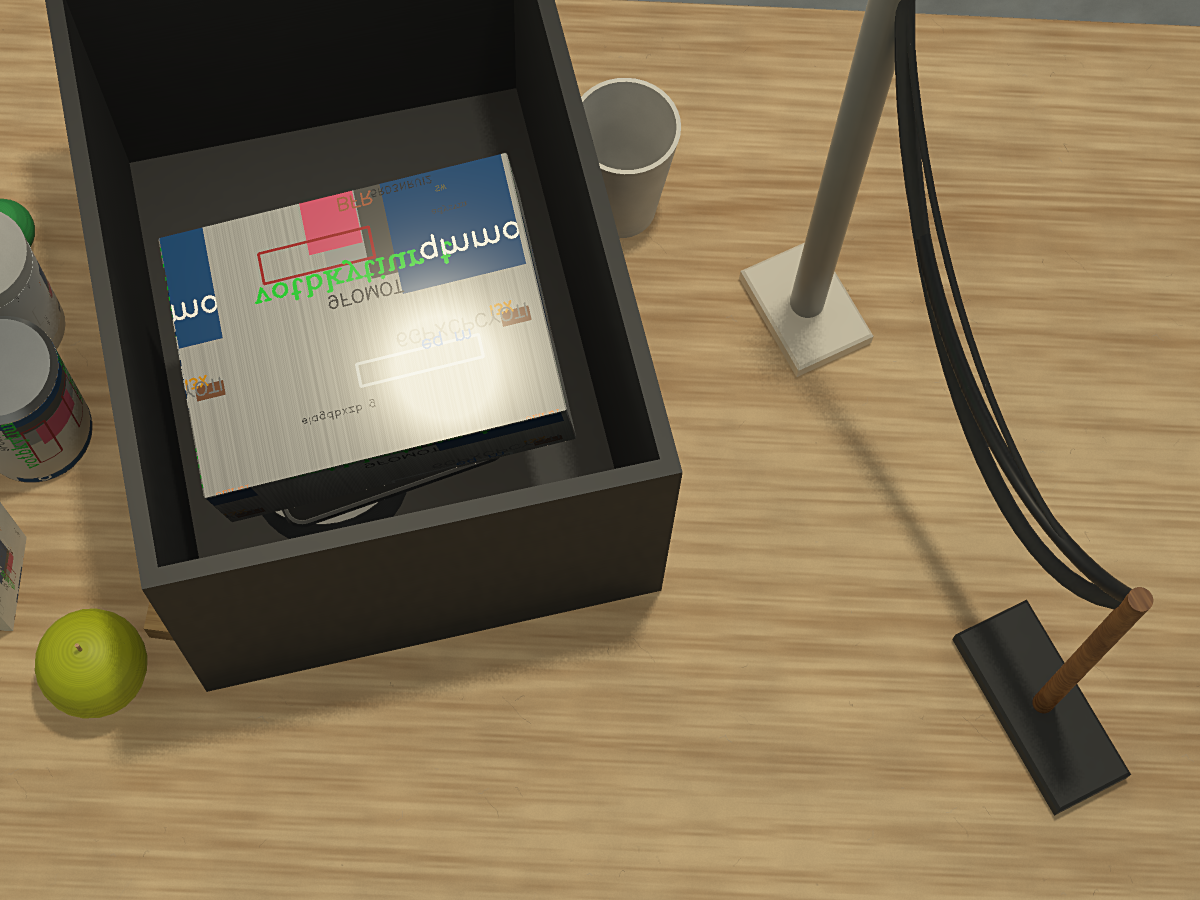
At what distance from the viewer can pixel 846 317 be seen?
1.371m

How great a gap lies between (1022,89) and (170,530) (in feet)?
2.291

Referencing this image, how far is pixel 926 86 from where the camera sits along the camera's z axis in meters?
1.456

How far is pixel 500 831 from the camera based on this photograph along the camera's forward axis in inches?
49.30

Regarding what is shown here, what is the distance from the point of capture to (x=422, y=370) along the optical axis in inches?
45.67

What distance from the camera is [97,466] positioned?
133.4 cm

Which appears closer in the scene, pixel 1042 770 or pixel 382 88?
pixel 1042 770

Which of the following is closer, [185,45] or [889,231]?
[185,45]

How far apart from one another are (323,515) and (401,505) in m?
0.092

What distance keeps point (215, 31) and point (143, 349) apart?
0.711ft

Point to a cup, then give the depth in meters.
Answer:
(632, 142), 1.382 meters

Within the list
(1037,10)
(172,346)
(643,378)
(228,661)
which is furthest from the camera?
(1037,10)

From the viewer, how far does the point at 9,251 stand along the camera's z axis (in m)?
1.256

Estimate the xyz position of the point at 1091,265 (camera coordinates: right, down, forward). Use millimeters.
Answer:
(345, -130, 1406)

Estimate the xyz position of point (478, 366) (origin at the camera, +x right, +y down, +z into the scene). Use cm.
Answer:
(-7.0, -4.8, 115.8)

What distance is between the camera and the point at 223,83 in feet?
4.429

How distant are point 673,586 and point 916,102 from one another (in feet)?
1.285

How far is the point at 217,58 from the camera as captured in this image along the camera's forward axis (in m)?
1.321
